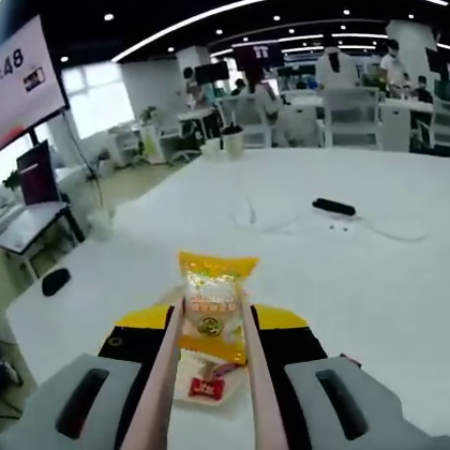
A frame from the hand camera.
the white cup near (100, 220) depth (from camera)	24.0 inches
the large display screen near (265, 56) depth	90.1 inches
